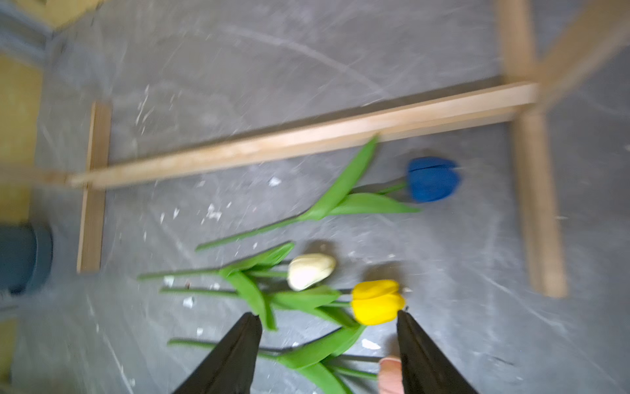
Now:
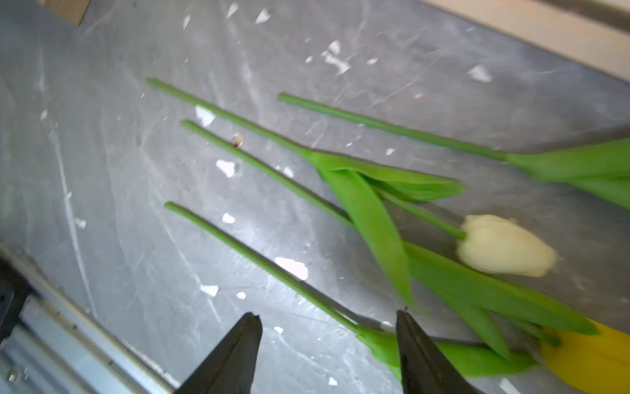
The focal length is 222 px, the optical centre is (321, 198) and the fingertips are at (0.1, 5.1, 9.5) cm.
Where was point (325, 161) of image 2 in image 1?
[225, 271]
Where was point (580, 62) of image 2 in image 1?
[311, 150]
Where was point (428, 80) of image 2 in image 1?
[255, 198]
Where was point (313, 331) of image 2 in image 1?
[264, 373]
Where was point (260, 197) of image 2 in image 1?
[209, 309]
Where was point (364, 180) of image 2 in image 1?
[242, 272]
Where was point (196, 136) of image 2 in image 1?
[169, 294]
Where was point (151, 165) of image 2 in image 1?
[154, 324]
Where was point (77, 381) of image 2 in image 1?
out of view
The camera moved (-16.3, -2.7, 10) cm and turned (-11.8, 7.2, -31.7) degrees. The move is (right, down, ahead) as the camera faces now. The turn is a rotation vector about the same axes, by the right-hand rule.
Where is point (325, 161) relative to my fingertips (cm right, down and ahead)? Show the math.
Match in image 1: (225, 271)
Lens distortion: small
With the camera's turn undone = (225, 271) rotated by (11.8, -7.2, 31.7) degrees = (180, 157)
Parallax in x = 180 − 325 = -145 px
Pixels from centre = 180 − 321 = -141 px
Depth = (focal length × move right − pixels from centre × move ahead) ÷ parallax = (222 × (-16.3) − (-141) × 10) ÷ (-145) = (-3618.6 − (-1410)) ÷ (-145) = -2208.6 ÷ (-145) = 15.2 cm
Right of the camera = (x − centre x) × depth ÷ focal length = (325 − 321) × 15.2 ÷ 222 = 0.3 cm
Down from the camera = (y − centre y) × depth ÷ focal length = (161 − 198) × 15.2 ÷ 222 = -2.5 cm
From the fingertips = (right, down, depth) − fingertips = (0.3, -2.5, 15.2) − (0.1, 5.1, 9.5) = (0.2, -7.6, 5.7) cm
If I closed now, would that point be between the fingertips? no
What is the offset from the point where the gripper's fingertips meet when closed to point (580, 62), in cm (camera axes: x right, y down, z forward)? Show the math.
Match in image 1: (311, 150)
Lens distortion: small
With the camera's turn undone = (311, 150) rotated by (11.8, -7.2, 31.7) degrees = (324, 95)
Parallax in x = 324 − 580 = -256 px
Pixels from centre = 324 − 321 = 3 px
Depth = (focal length × move right − pixels from centre × move ahead) ÷ parallax = (222 × (-16.3) − 3 × 10) ÷ (-256) = (-3618.6 − 30) ÷ (-256) = -3648.6 ÷ (-256) = 14.3 cm
Right of the camera ≈ 16.8 cm
Down from the camera ≈ -8.2 cm
From the fingertips = (right, down, depth) − fingertips = (16.8, -8.2, 14.3) − (0.1, 5.1, 9.5) = (16.7, -13.3, 4.8) cm
If I closed now, would that point be between the fingertips? no
